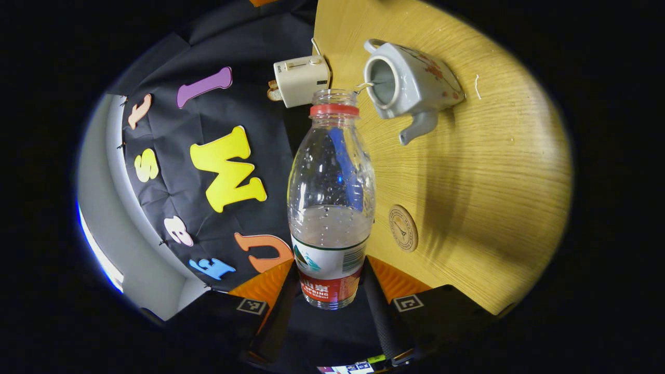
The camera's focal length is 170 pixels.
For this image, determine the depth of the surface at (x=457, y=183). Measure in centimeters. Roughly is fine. ~14 centimeters
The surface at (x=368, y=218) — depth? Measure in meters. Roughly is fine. ~0.10 meters
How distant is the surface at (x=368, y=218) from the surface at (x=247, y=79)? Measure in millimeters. ~727 millimeters
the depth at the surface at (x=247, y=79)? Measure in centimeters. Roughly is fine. ~45 centimeters
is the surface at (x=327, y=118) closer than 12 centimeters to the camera Yes
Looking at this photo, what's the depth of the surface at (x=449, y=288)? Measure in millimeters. ~63 millimeters
